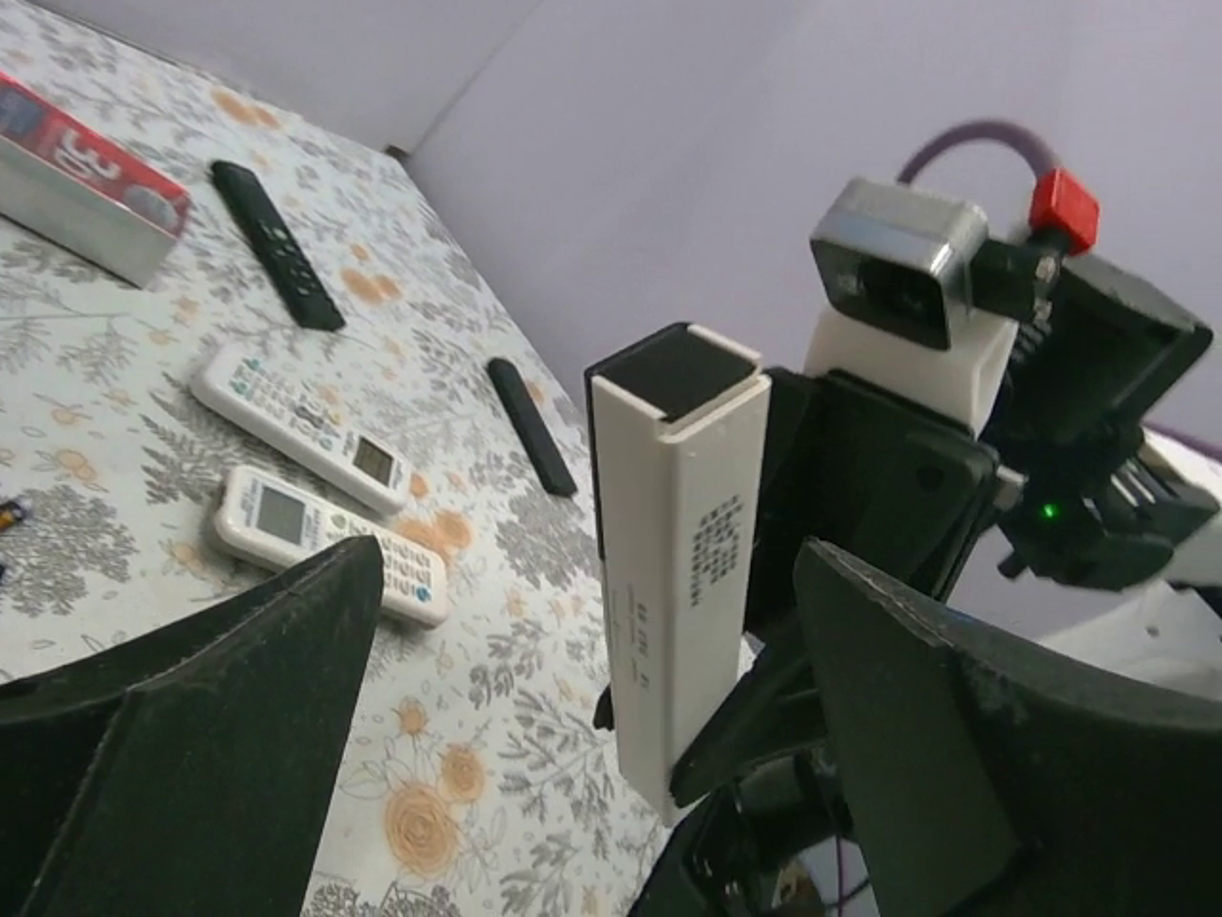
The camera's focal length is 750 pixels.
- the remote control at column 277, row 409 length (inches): 5.0
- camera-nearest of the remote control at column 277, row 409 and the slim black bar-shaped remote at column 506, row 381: remote control
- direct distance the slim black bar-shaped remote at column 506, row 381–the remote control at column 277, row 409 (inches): 12.3
